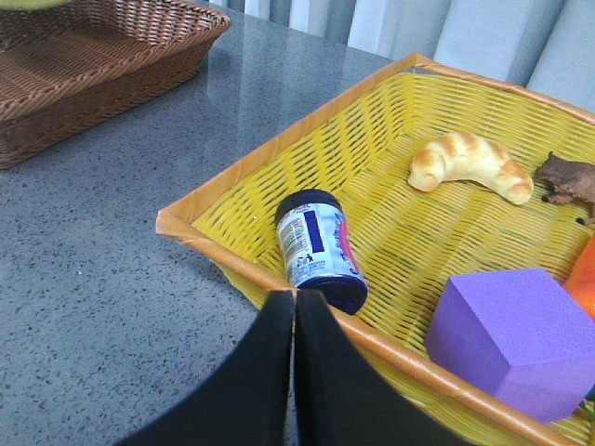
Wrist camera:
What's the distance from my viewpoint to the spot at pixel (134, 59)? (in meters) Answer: The spot at pixel (134, 59) sits about 0.420 meters away.
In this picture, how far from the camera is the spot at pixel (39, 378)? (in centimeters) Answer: 25.4 centimeters or so.
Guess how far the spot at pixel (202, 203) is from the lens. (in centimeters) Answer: The depth is 26.5 centimeters.
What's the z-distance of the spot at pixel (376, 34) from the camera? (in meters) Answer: It's about 0.689 meters away.
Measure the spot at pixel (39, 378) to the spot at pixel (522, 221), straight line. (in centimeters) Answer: That's roughly 38.1 centimeters.
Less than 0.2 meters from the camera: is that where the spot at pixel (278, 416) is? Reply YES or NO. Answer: YES.
